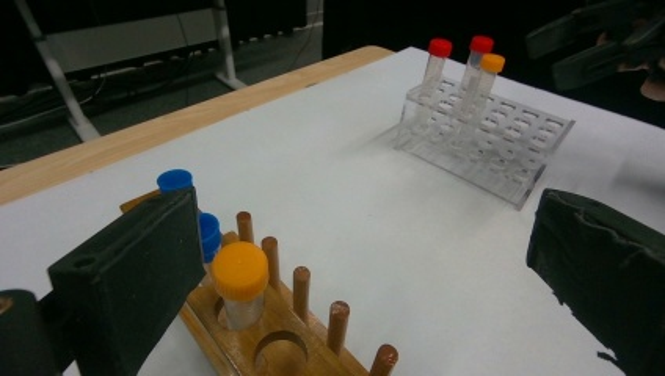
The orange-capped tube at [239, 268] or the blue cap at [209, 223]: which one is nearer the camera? The orange-capped tube
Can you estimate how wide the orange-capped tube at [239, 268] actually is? 0.018 m
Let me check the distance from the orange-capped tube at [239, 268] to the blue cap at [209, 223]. 0.032 m
